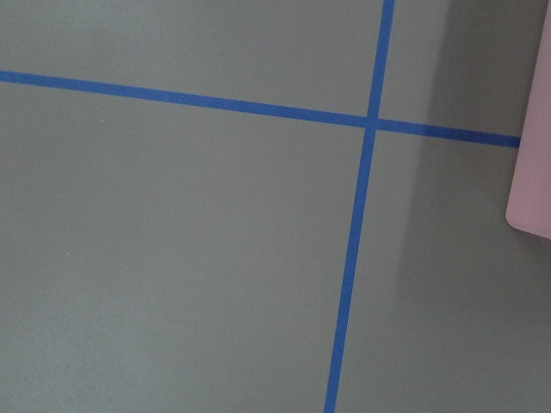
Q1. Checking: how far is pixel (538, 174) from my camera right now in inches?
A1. 12.3 inches

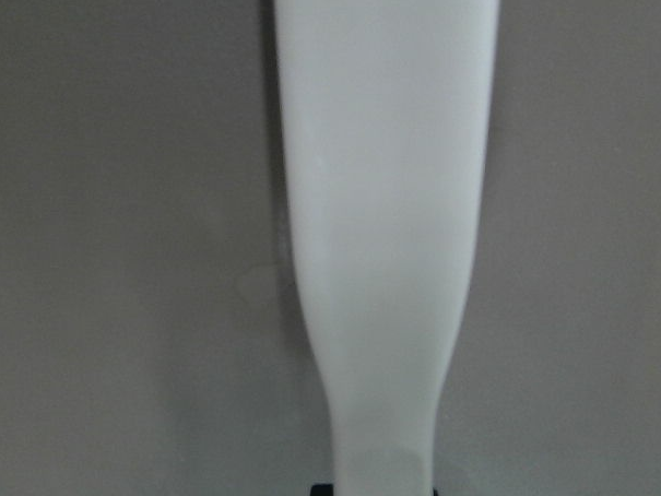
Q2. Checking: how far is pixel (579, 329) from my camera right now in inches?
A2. 7.7 inches

